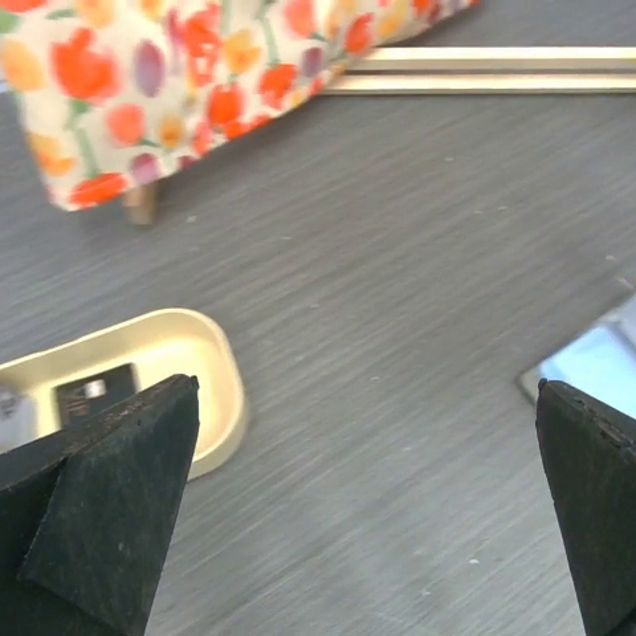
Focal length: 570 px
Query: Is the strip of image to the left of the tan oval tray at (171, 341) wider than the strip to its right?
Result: no
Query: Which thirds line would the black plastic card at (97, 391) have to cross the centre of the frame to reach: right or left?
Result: right
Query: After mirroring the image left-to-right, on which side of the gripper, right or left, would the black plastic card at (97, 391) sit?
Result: right
